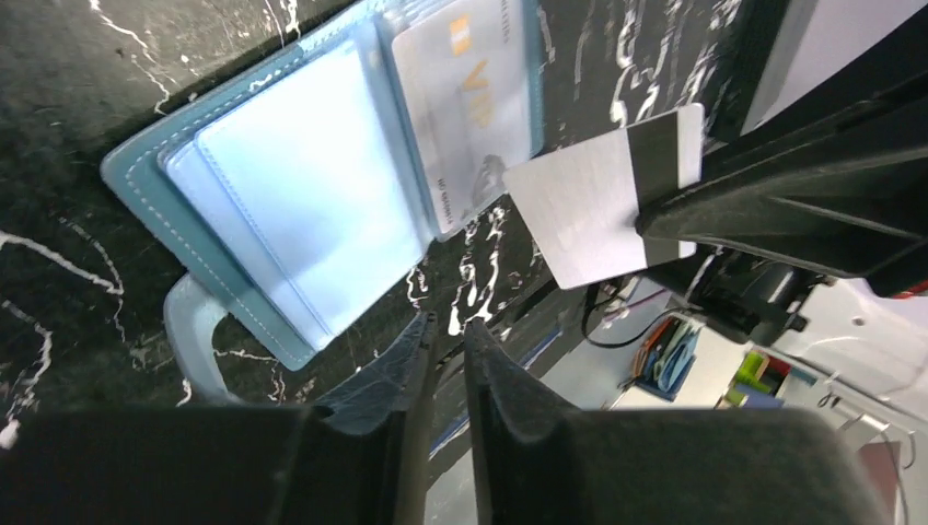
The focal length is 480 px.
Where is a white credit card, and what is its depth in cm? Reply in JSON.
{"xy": [581, 190], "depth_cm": 14.3}
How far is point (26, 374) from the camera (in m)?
0.120
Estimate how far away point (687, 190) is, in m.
0.146
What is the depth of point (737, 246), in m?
0.158
